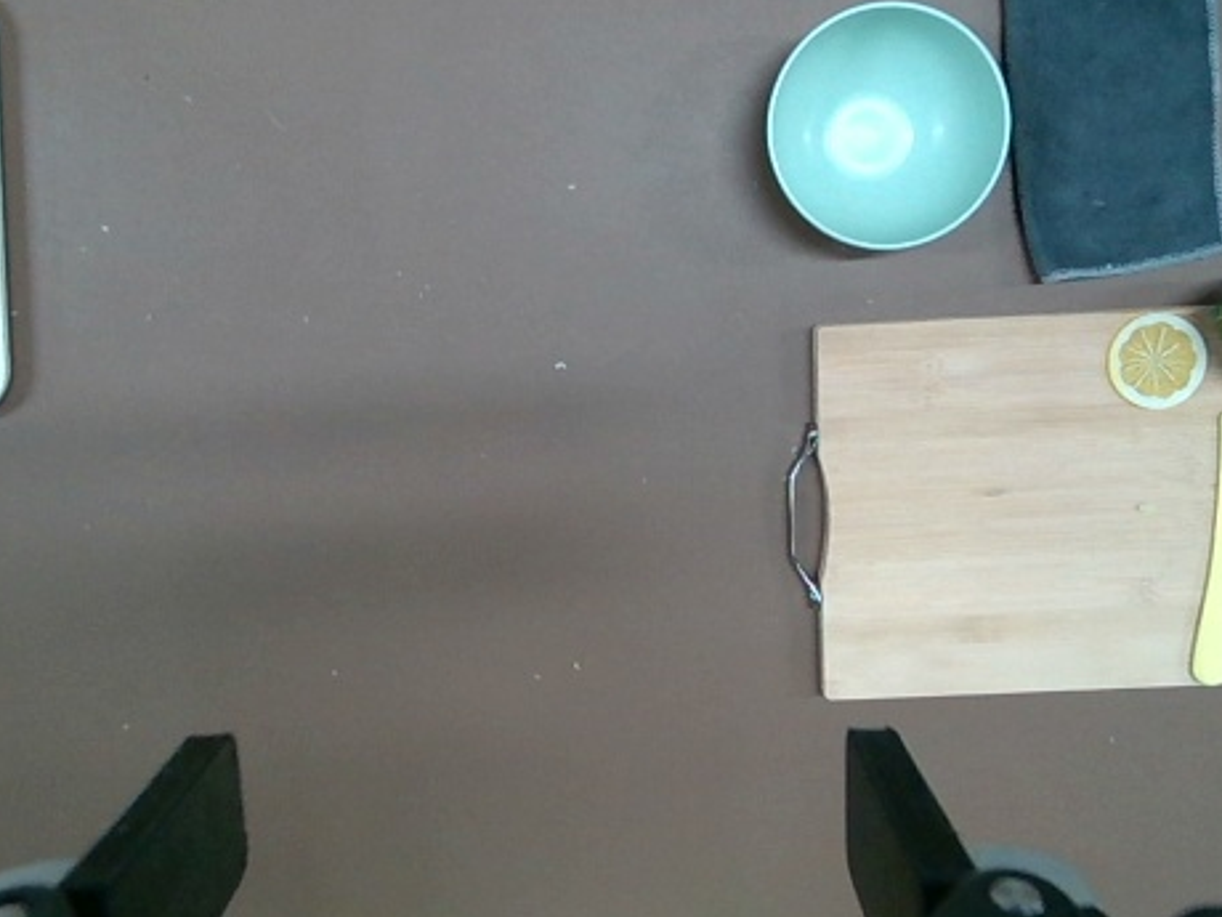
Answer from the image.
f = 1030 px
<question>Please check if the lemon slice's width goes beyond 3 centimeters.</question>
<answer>yes</answer>
